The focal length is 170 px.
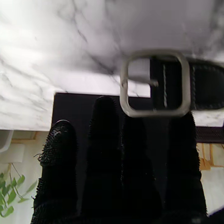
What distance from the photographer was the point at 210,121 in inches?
11.91

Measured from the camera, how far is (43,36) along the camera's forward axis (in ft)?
0.337

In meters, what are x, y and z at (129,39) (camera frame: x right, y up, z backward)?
(0.010, 0.041, -0.098)

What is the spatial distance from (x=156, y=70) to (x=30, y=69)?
0.100 meters

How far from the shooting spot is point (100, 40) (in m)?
0.101

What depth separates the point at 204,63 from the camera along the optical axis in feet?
0.353

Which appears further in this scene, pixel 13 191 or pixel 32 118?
pixel 13 191

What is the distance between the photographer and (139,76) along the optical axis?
0.457ft

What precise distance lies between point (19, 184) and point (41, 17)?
23.78 inches

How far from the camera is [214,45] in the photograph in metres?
0.094

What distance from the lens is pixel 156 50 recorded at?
0.334 feet

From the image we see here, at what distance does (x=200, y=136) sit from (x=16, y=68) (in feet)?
1.175

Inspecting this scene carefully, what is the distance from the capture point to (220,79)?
9.9 centimetres

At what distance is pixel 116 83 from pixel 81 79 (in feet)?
0.101

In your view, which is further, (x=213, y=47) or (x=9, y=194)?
(x=9, y=194)

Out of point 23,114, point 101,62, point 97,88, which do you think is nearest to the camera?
point 101,62

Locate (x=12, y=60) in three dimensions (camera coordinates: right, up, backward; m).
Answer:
(-0.069, 0.036, -0.131)
